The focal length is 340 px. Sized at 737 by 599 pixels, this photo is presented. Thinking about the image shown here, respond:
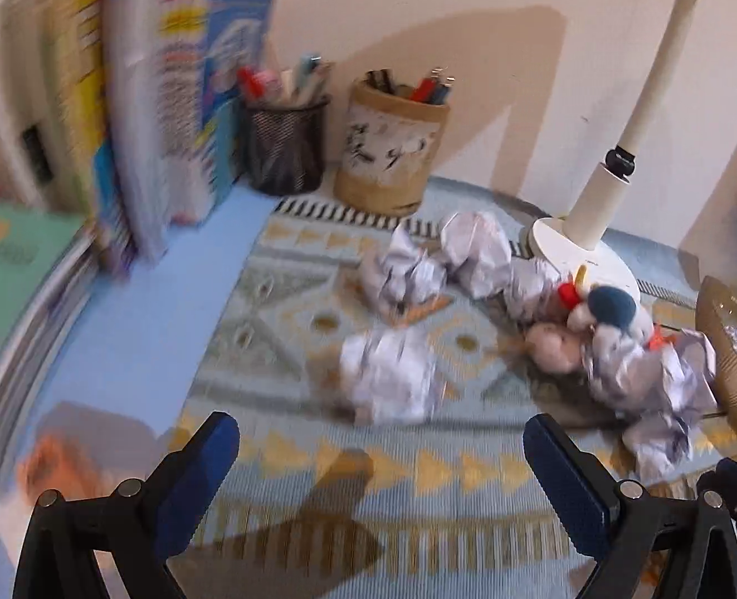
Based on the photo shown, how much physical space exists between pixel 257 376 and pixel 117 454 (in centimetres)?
9.8

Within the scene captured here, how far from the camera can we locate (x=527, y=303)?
23.6cm

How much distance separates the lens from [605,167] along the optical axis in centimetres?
28.8

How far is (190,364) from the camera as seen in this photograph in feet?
0.604

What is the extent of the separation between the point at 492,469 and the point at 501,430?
0.090 ft

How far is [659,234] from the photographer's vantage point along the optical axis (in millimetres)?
392

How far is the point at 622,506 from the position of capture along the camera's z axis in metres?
0.052

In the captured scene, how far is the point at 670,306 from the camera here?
33.6 centimetres

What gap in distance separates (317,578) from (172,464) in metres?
0.099

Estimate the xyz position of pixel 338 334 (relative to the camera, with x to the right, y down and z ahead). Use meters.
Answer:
(-0.019, 0.023, 0.220)

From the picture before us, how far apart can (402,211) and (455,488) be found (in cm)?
25.2

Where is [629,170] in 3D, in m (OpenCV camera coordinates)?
(0.279, -0.145, 0.271)

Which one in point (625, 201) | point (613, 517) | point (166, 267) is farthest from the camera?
point (625, 201)

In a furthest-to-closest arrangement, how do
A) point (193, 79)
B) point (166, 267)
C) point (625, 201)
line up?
point (625, 201), point (166, 267), point (193, 79)

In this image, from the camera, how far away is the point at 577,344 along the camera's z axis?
7.70 inches

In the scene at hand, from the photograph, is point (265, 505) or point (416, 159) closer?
point (265, 505)

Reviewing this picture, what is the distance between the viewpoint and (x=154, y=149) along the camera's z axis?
194 millimetres

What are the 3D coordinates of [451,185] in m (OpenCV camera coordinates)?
(0.100, -0.139, 0.391)

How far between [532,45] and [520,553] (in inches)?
17.13

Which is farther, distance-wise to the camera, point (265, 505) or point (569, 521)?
point (265, 505)

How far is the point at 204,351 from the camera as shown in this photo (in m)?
0.192

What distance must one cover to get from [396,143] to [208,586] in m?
0.329
